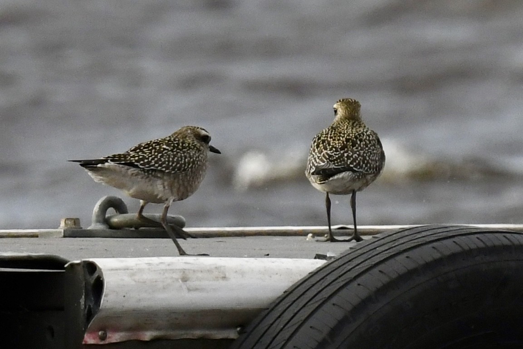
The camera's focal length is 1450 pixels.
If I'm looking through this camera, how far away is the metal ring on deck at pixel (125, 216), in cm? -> In this image, the depth of the metal ring on deck at pixel (125, 216) is roughly 220.0 centimeters.
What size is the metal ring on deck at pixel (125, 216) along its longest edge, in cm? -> The maximum extent of the metal ring on deck at pixel (125, 216) is roughly 14.0 centimeters.
